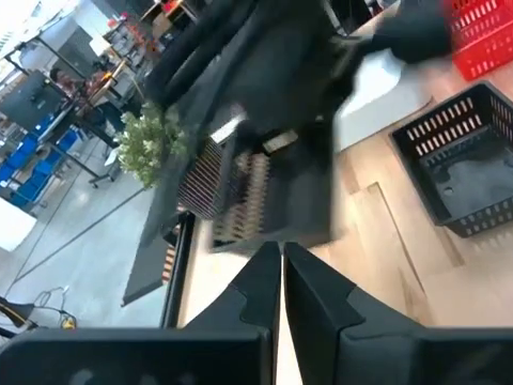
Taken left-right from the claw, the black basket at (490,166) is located 0.25 m to the right.
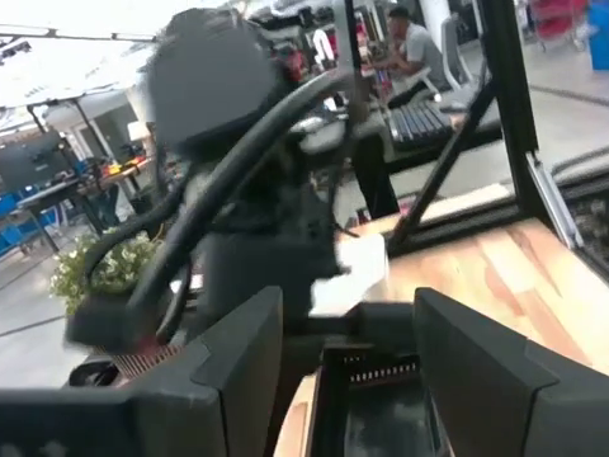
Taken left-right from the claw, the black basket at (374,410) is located 0.06 m to the right.
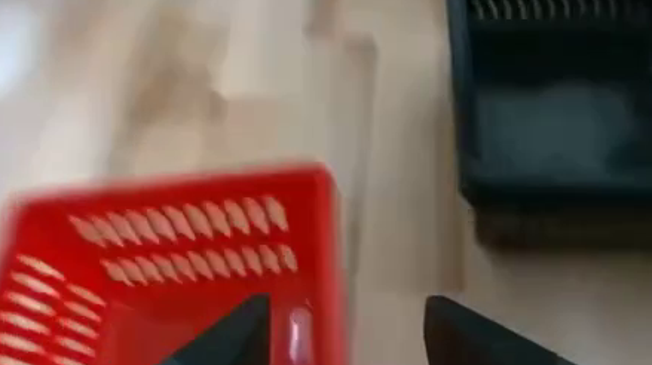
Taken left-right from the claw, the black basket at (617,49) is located 0.15 m to the right.
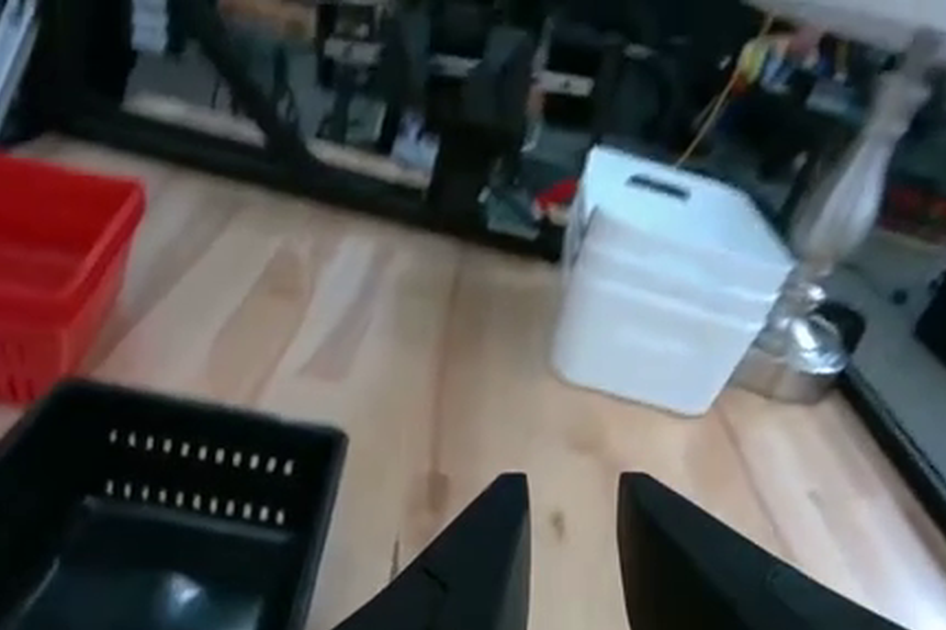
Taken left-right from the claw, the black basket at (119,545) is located 0.17 m to the left.
